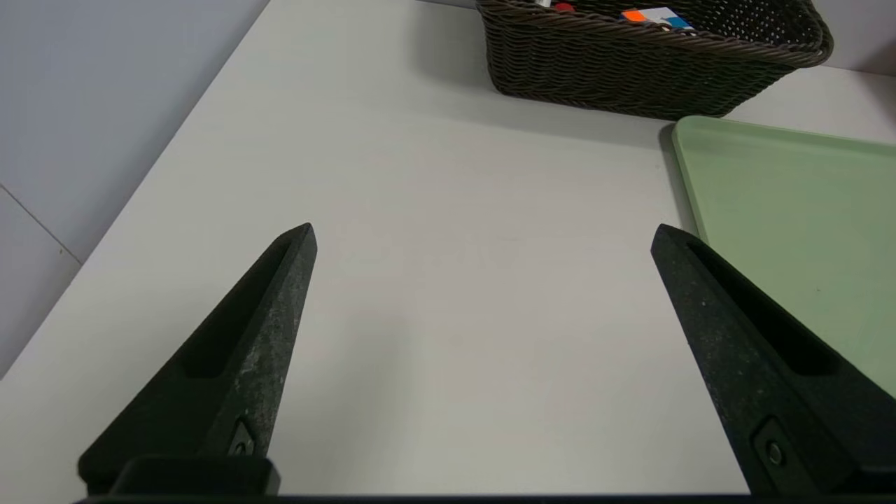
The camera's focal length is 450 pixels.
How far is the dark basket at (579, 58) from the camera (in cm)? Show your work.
Actual size ≈ 26.5 cm
Opposite edges: (488, 59), (825, 59)
Size in the image = 825 − 488 = 337 px
Depth = focal length × actual size / size in the image = 450 × 26.5 / 337 = 35.4 cm
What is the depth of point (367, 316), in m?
0.289
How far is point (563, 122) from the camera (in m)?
0.421
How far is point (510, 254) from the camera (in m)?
0.328
